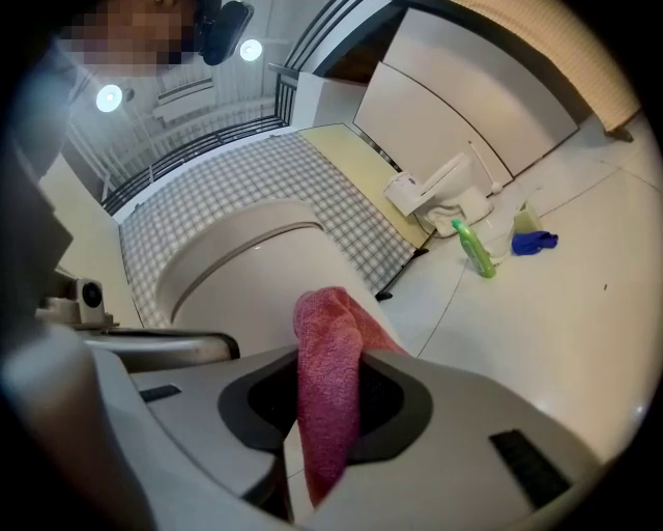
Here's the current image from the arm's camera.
(1) What's nearer the camera in this picture, the surface at (414, 290) or the surface at (455, 342)?
Options: the surface at (455, 342) | the surface at (414, 290)
Solution: the surface at (455, 342)
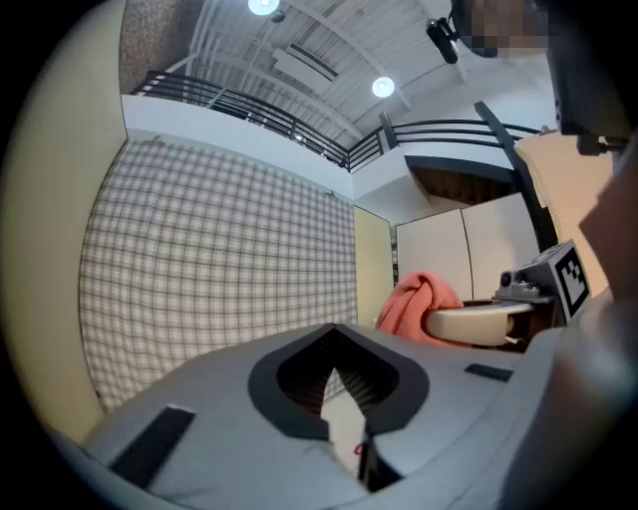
(2) What's nearer the camera in this picture, the surface at (223, 275) or the surface at (334, 232)?
Options: the surface at (223, 275) | the surface at (334, 232)
Solution: the surface at (223, 275)
